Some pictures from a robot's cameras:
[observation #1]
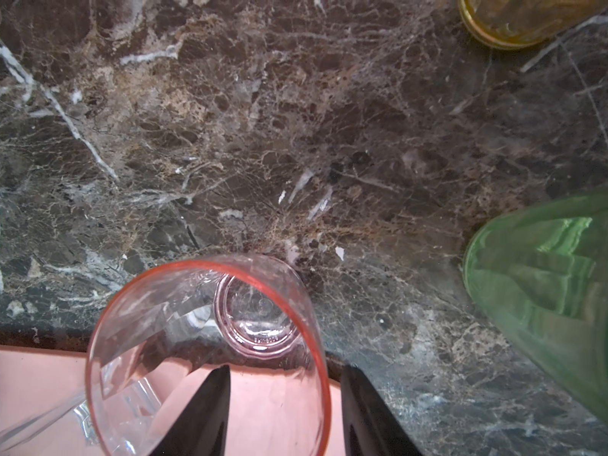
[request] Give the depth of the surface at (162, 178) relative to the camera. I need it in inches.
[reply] Roughly 6.7 inches.
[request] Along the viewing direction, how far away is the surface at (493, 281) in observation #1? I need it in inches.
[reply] It's roughly 4.9 inches from the lens.
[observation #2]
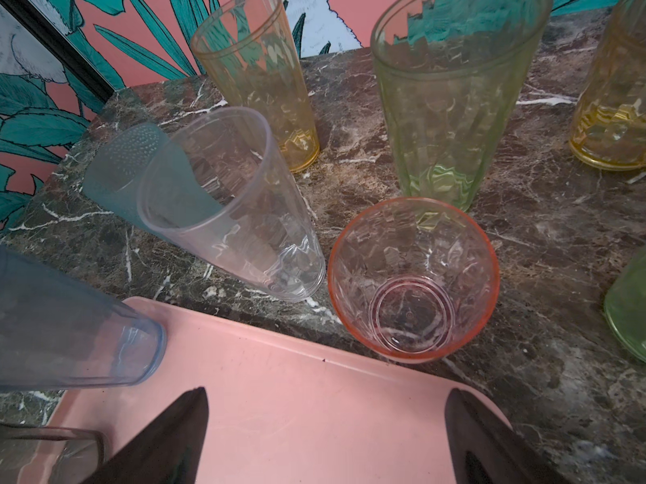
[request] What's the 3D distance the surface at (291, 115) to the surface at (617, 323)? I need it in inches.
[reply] Close to 11.4 inches.
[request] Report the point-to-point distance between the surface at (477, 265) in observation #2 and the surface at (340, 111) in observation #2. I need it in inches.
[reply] Looks like 11.0 inches.
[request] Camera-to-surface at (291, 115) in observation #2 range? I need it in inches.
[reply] Roughly 10.8 inches from the viewpoint.
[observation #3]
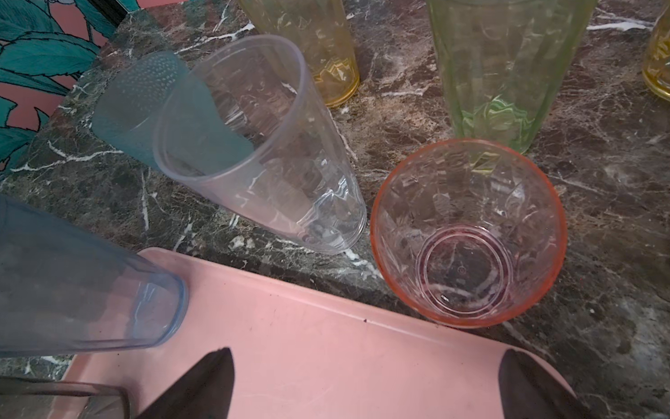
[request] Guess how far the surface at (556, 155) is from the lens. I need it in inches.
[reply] Somewhere near 8.3 inches.
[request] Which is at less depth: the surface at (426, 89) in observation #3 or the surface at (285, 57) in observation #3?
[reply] Looks like the surface at (285, 57) in observation #3.
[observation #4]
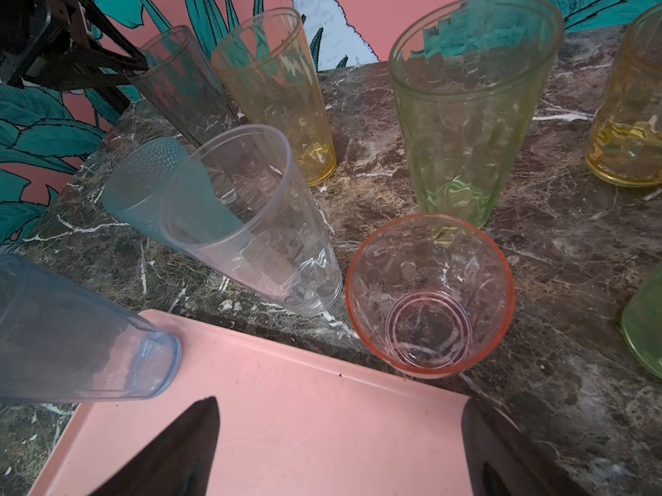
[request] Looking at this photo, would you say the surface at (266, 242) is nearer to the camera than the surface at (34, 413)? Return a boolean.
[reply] True
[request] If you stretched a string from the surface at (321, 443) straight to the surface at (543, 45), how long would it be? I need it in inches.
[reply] Somewhere around 10.4 inches.
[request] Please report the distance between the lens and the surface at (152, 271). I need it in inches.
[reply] The depth is 14.0 inches.
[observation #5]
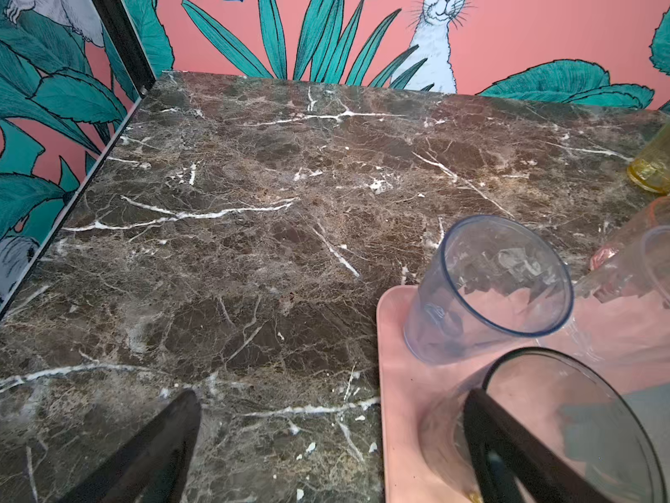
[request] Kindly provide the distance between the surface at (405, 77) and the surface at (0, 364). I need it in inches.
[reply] Somewhere around 26.4 inches.
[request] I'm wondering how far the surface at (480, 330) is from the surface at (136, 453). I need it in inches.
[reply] Straight line: 6.9 inches.
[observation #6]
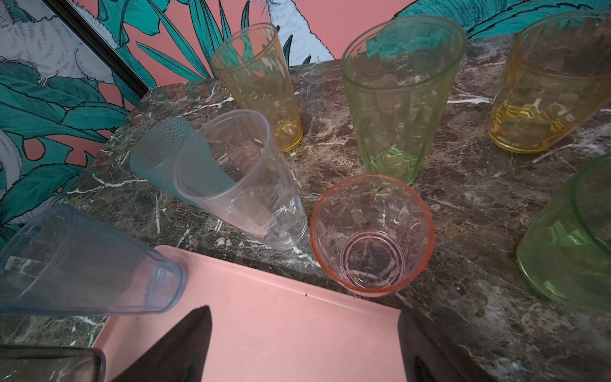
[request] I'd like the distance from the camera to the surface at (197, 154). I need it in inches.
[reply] Depth: 7.3 inches.
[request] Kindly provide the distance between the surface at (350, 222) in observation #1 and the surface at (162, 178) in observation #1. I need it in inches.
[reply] ~5.1 inches
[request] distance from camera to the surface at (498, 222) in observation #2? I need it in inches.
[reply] The surface at (498, 222) in observation #2 sits about 8.9 inches away.
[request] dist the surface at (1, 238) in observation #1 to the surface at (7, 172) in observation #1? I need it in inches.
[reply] They're about 1.9 inches apart.
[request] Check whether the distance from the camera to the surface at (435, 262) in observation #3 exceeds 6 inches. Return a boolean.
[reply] True
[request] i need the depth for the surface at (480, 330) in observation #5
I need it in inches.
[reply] That's 7.0 inches.
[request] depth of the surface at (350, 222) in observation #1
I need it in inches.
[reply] That's 6.4 inches.
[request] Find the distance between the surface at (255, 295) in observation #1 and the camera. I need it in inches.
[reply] Depth: 6.7 inches.
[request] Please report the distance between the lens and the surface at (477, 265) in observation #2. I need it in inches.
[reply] Around 5.6 inches.
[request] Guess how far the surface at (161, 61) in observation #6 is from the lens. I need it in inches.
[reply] The depth is 22.5 inches.
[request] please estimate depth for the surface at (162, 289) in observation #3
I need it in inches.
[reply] Around 10.4 inches.
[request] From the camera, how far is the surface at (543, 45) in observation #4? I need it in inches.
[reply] The depth is 5.6 inches.
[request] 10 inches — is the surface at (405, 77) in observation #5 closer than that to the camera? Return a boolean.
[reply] False
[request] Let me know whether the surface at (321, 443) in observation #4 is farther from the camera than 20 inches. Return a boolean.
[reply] False
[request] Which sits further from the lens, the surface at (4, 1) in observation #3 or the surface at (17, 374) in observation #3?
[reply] The more distant is the surface at (4, 1) in observation #3.
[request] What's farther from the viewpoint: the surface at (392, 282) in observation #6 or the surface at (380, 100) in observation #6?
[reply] The surface at (392, 282) in observation #6 is more distant.
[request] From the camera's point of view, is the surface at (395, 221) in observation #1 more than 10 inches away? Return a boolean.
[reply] False
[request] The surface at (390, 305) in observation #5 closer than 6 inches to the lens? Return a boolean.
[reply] False
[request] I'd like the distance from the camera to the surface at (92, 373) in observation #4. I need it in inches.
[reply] Its depth is about 7.9 inches.
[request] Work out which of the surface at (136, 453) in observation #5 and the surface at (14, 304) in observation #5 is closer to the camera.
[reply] That would be the surface at (136, 453) in observation #5.
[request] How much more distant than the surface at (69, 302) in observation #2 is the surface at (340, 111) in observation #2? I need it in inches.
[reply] 6.5 inches, approximately.
